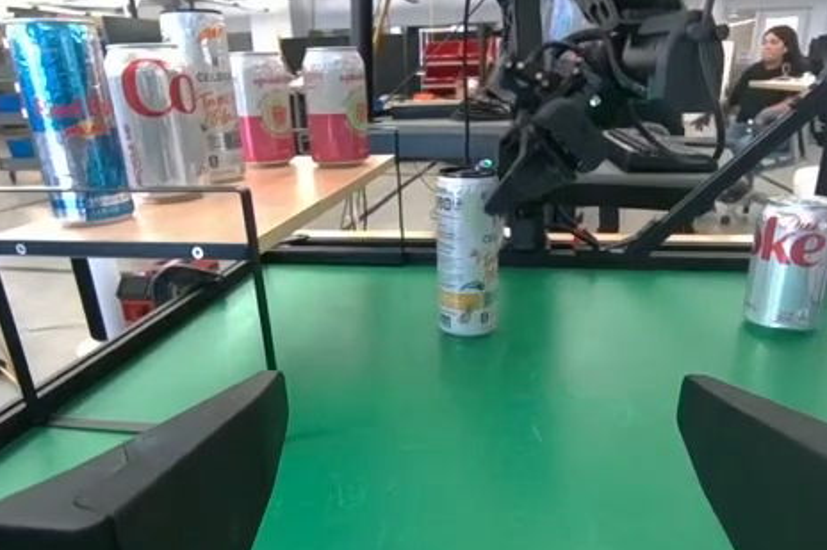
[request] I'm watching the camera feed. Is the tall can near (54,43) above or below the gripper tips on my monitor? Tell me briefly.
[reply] The tall can near (54,43) appears above the gripper tips in the picture.
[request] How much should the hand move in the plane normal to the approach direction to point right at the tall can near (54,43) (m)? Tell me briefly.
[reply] Move 0.253 metres to the left and 0.084 metres up.
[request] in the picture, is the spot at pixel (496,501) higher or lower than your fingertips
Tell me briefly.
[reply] In the picture, the spot at pixel (496,501) appears lower than the fingertips.
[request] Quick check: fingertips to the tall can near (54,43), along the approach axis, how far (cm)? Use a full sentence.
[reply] Along the gripper's pointing direction, the tall can near (54,43) lies ahead of the fingertips by 30.0 centimetres.
